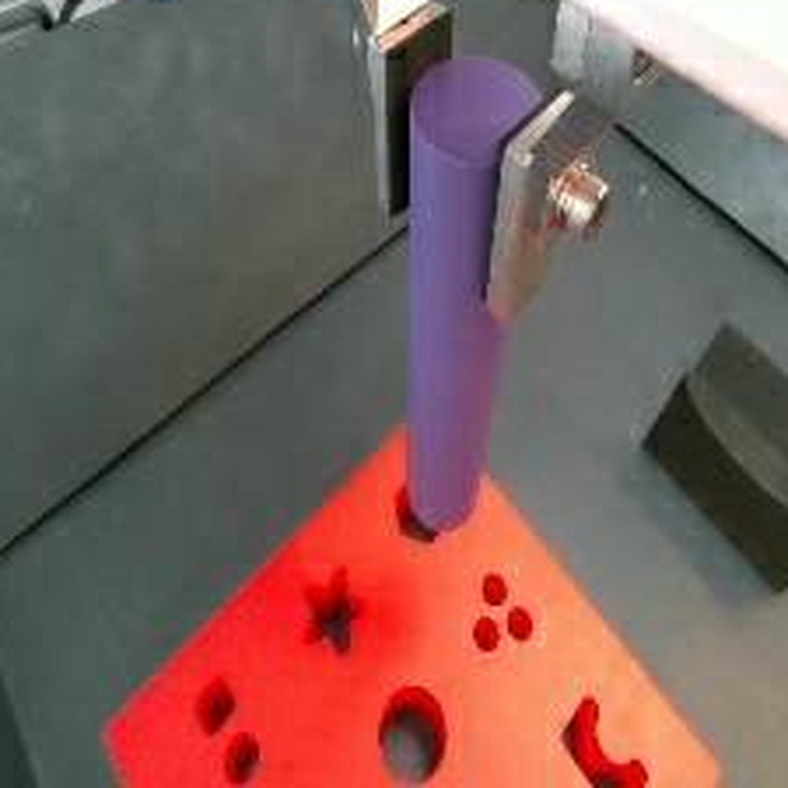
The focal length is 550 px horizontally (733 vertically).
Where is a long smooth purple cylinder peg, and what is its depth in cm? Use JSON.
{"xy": [453, 316], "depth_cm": 16.1}
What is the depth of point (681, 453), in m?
0.399
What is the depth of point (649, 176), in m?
0.575
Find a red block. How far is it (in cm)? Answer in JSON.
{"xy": [302, 646], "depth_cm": 30.0}
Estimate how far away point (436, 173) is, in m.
0.133
